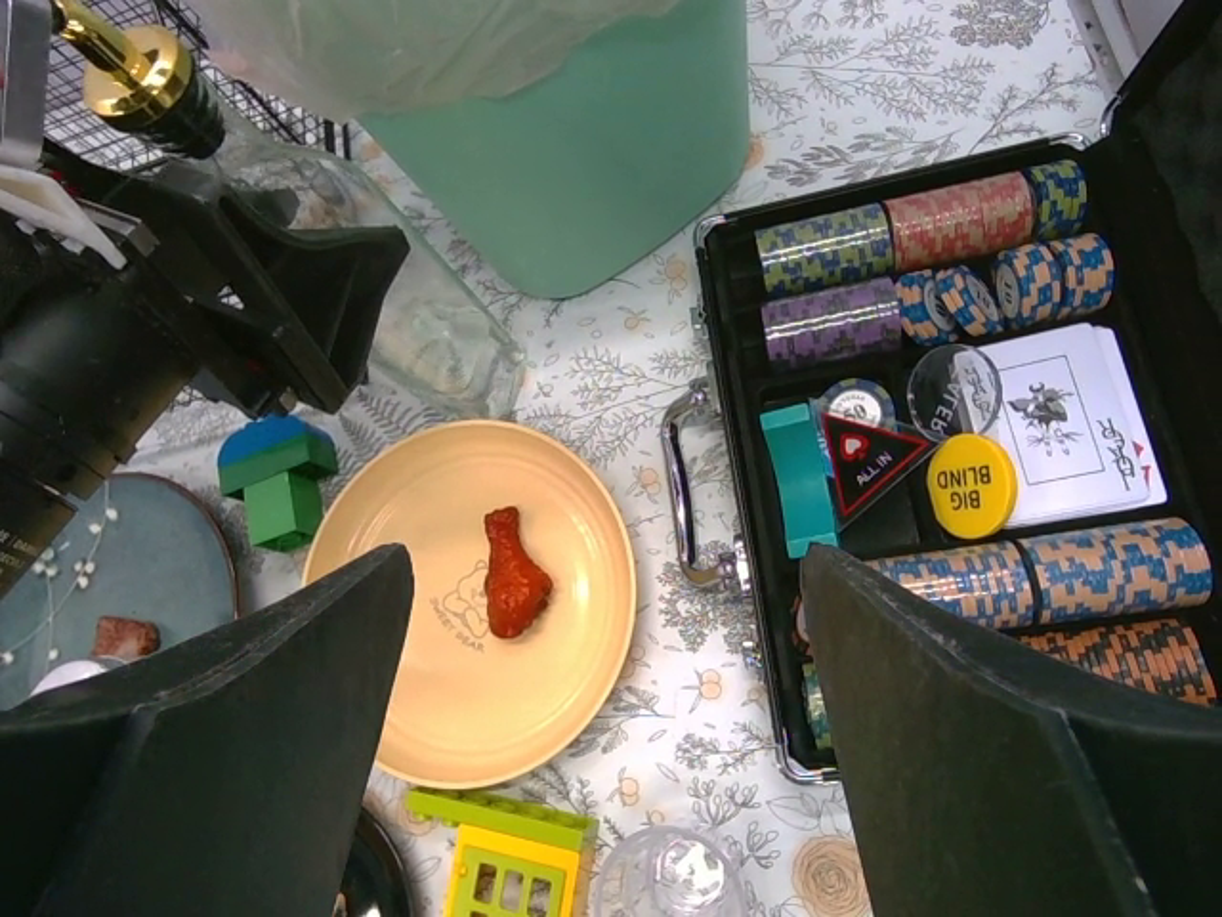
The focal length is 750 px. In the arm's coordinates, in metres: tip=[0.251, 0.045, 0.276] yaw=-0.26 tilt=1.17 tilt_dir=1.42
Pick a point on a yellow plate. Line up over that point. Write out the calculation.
Yellow plate: pixel (485, 707)
Spot straight below the gripper: (738, 642)
Offset right in the image ≈ -0.138 m
Offset up in the image ≈ -0.035 m
Image right, in the arm's axes = (cos(yaw), sin(yaw)) = (cos(-0.26), sin(-0.26)) = (0.966, -0.257)
Image up, in the arm's axes = (-sin(yaw), cos(yaw)) = (0.257, 0.966)
Move = offset right × image right + offset up × image up = -0.138 × (0.966, -0.257) + (-0.035) × (0.257, 0.966) = (-0.142, 0.002) m
Goal = tip + move = (0.251, 0.045) + (-0.142, 0.002) = (0.109, 0.047) m
Distance to move = √((-0.142)² + 0.002²) = 0.142 m
Already lined up (within 0.02 m)? 0.142 ≥ 0.02, so no
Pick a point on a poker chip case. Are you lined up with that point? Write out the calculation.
Poker chip case: pixel (1152, 172)
Spot straight below the gripper: (738, 642)
Offset right in the image ≈ 0.211 m
Offset up in the image ≈ 0.211 m
Image right, in the arm's axes = (cos(yaw), sin(yaw)) = (cos(-0.26), sin(-0.26)) = (0.966, -0.257)
Image up, in the arm's axes = (-sin(yaw), cos(yaw)) = (0.257, 0.966)
Move = offset right × image right + offset up × image up = 0.211 × (0.966, -0.257) + 0.211 × (0.257, 0.966) = (0.258, 0.150) m
Goal = tip + move = (0.251, 0.045) + (0.258, 0.150) = (0.509, 0.195) m
Distance to move = √(0.258² + 0.150²) = 0.298 m
Lined up (within 0.02 m)? 0.298 ≥ 0.02, so no
